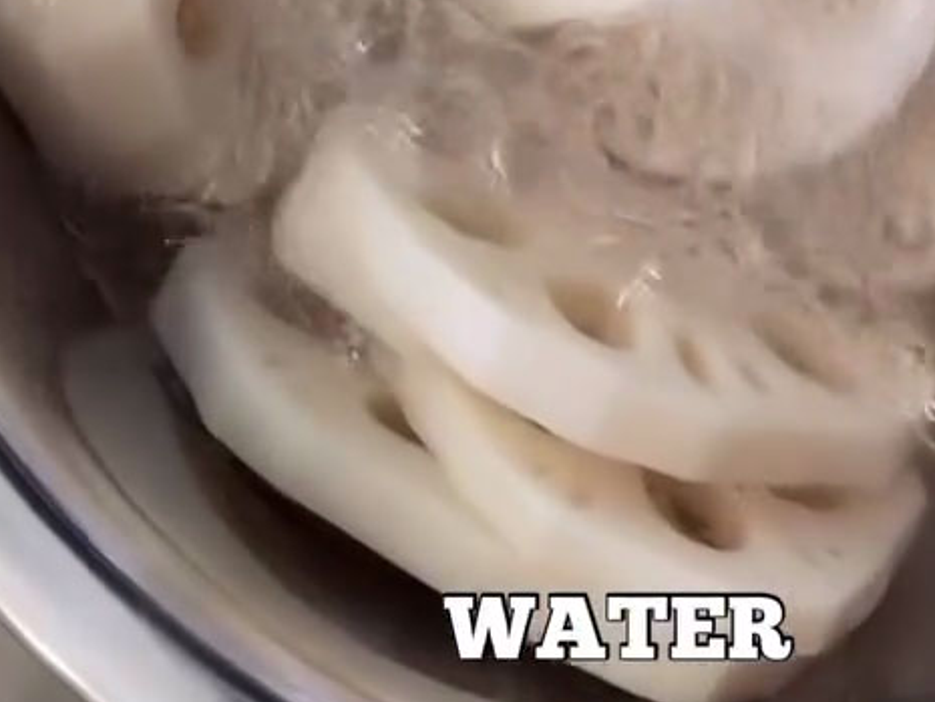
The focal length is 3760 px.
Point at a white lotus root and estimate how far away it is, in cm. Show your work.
Location: (421, 509)
Edge pixels: (153, 324), (855, 618)
Apparent size = √((855 - 153)² + (618 - 324)²) = 761 px
True size ≈ 7.6 cm
Depth = focal length × true size / apparent size = 3760 × 7.6 / 761 = 37.6 cm
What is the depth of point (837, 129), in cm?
42.3
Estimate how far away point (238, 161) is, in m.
0.409
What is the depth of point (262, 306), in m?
0.395
